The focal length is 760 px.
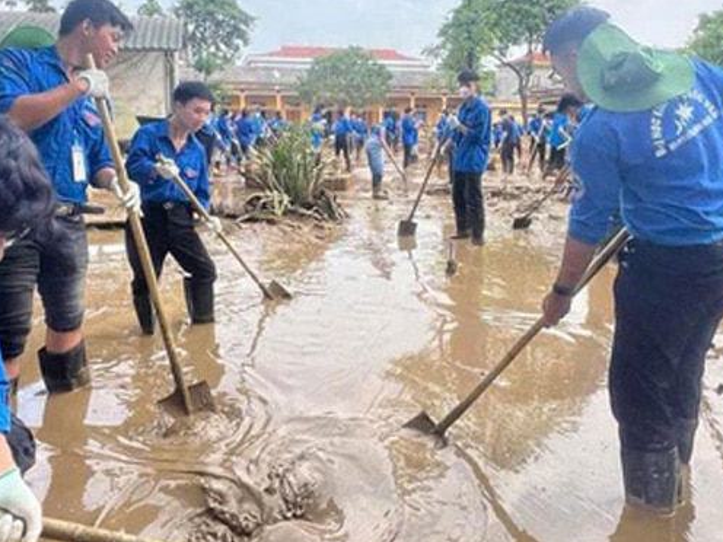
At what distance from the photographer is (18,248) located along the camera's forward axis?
130 inches

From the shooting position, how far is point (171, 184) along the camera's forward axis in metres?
4.85

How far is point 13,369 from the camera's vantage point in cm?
347

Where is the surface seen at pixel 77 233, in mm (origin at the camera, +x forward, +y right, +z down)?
(3565, -1329, -170)

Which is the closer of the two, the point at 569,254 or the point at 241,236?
the point at 569,254

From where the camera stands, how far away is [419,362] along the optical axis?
4593 mm

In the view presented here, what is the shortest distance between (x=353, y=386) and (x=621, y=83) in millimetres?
2203

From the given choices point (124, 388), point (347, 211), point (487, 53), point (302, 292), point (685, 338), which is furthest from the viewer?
point (487, 53)

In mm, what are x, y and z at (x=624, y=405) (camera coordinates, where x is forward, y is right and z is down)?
(2750, 954, 492)

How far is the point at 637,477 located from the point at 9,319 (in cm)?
268

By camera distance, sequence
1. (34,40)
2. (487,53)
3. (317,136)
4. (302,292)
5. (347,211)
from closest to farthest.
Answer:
(34,40) → (302,292) → (347,211) → (317,136) → (487,53)

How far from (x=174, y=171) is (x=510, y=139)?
15448 mm

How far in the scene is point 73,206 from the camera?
3.58 metres

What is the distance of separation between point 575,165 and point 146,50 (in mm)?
11642

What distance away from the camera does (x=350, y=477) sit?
3.04 metres

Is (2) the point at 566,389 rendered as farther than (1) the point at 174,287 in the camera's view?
No

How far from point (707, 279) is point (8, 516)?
89.1 inches

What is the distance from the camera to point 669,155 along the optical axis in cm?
260

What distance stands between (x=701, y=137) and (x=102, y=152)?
2886mm

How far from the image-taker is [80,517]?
8.88 ft

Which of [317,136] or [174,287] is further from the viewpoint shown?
[317,136]

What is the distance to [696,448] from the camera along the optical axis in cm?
332

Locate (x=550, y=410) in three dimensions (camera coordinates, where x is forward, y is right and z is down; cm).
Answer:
(381, 95, 70)
